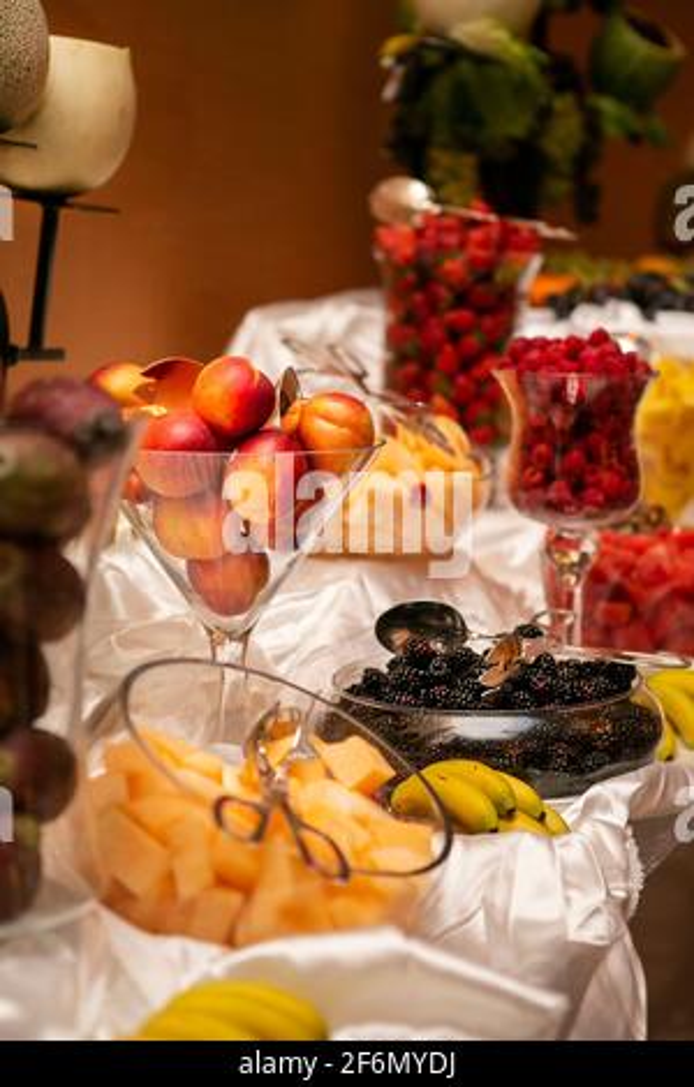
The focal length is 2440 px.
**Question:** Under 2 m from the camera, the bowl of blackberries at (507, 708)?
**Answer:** yes

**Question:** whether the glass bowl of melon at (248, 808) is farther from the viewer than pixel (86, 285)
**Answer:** no

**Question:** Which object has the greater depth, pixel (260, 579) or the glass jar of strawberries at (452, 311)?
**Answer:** the glass jar of strawberries at (452, 311)

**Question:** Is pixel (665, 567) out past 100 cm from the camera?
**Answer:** yes

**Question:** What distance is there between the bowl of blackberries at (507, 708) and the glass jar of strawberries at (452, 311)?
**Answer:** 110.1 cm

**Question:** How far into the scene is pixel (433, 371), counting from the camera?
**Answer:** 274.0 cm

